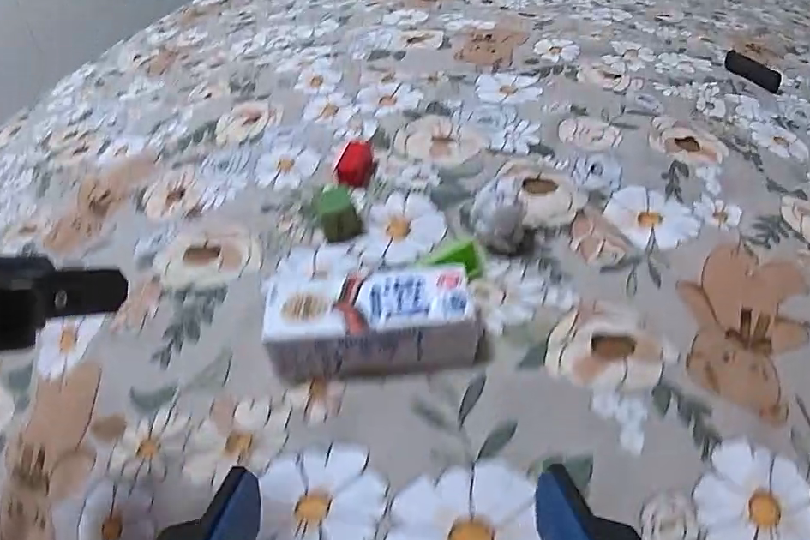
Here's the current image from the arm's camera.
Is the small box at (412, 318) more than 4cm in width?
A) No
B) Yes
B)
Need depth of the small box at (412, 318) from the camera.
A) 48.3cm
B) 28.5cm
C) 81.8cm
B)
longest dimension the small box at (412, 318)
A) 11.9cm
B) 3.5cm
C) 6.5cm
A)
